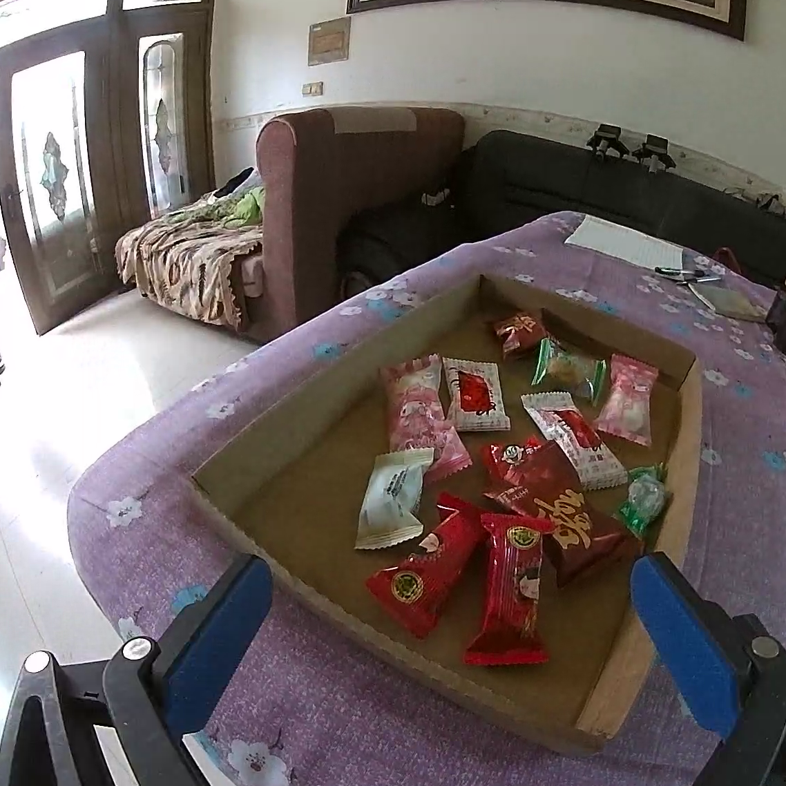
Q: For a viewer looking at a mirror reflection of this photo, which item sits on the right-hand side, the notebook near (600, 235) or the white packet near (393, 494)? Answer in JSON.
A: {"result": "the white packet"}
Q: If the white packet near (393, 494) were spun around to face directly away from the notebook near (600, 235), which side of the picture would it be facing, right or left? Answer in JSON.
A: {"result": "left"}
